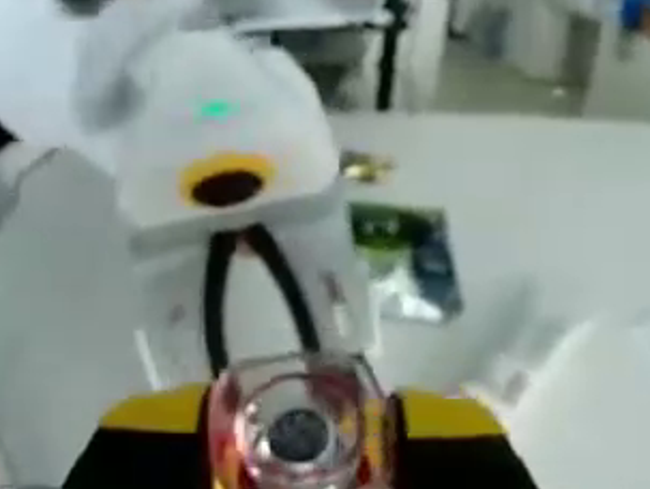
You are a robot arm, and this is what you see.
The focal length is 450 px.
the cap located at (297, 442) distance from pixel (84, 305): 29.2 cm
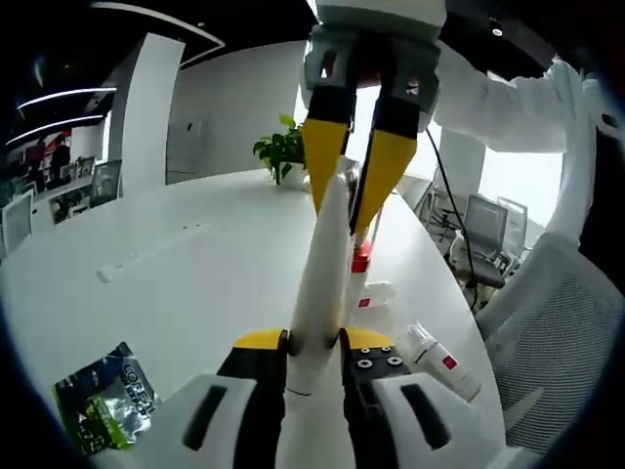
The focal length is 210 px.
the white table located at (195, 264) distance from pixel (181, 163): 328.0 cm
